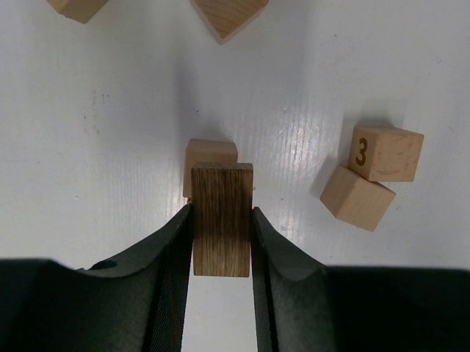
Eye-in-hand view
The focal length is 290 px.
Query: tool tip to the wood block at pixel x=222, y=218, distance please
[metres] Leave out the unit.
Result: 0.008
